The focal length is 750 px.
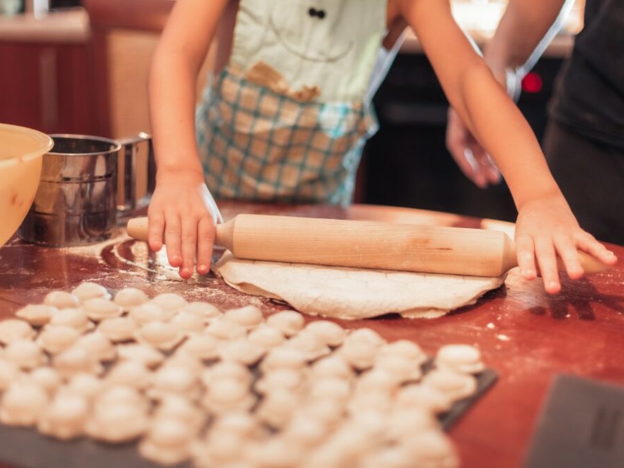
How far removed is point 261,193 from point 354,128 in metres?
0.22

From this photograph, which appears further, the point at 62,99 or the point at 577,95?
the point at 62,99

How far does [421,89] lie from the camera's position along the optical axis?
2.49 metres

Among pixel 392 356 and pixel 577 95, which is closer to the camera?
pixel 392 356

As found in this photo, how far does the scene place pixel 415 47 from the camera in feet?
7.85

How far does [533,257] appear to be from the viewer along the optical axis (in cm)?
84

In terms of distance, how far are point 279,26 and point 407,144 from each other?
1265 mm

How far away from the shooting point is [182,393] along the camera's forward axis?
22.7 inches

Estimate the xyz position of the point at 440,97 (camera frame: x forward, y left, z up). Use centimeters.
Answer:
(251, -43, 46)

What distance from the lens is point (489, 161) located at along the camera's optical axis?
4.48 ft

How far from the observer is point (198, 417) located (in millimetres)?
536

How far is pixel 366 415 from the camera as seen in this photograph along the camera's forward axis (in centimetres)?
54

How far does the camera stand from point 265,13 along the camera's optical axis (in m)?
1.36

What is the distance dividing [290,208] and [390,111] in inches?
53.3

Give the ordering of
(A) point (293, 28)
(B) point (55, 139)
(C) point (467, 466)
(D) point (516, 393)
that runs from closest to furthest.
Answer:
(C) point (467, 466) → (D) point (516, 393) → (B) point (55, 139) → (A) point (293, 28)

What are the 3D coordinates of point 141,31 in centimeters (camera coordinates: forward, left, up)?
(189, 43, 51)

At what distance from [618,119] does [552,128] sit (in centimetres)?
19

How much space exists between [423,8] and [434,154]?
1.35 meters

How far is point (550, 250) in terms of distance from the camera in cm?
85

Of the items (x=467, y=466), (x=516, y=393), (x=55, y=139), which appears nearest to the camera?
(x=467, y=466)

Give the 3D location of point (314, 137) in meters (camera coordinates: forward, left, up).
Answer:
(1.39, -0.01, 0.18)

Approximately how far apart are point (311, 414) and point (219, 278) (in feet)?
1.27

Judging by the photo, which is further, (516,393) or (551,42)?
(551,42)
